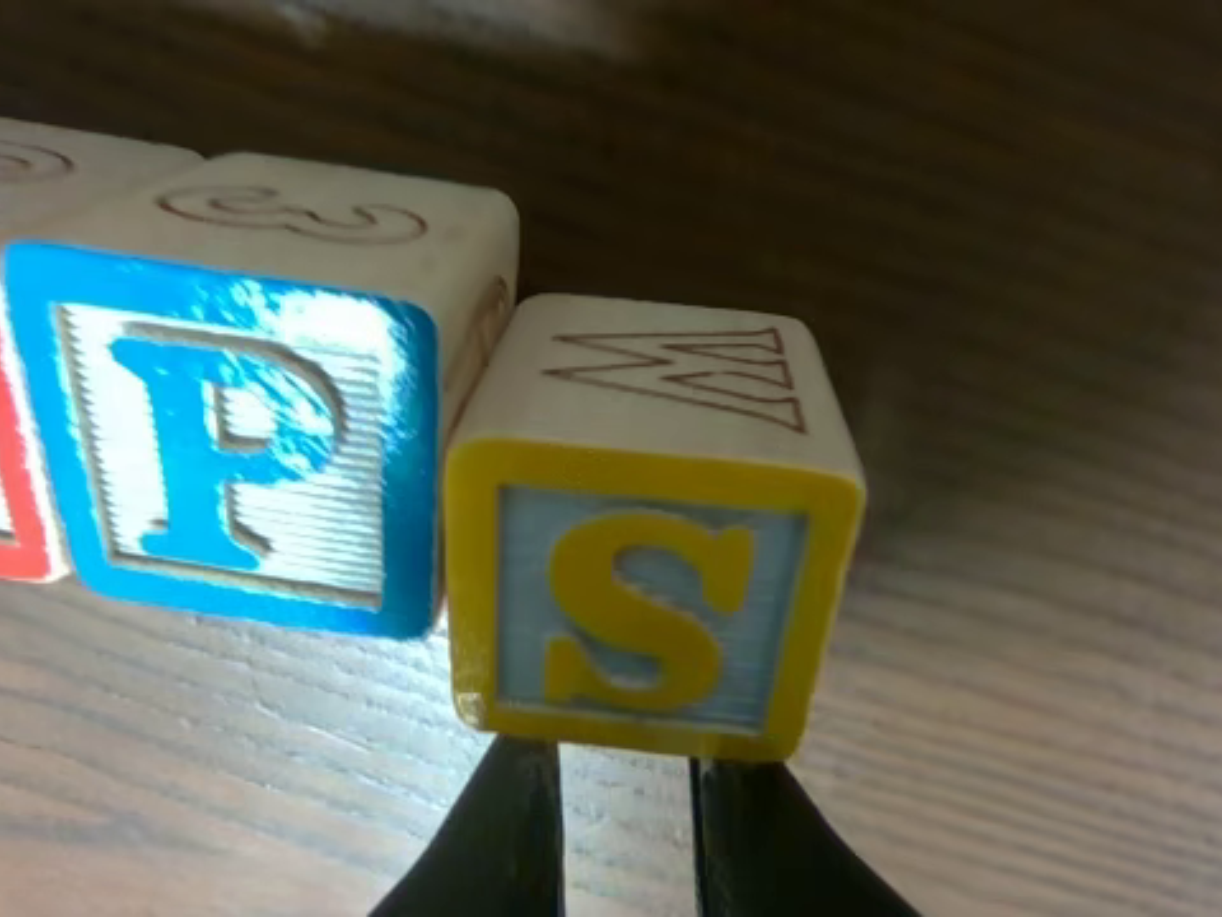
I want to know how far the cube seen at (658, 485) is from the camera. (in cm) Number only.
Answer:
5.8
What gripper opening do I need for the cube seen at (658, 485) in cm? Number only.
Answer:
2.9
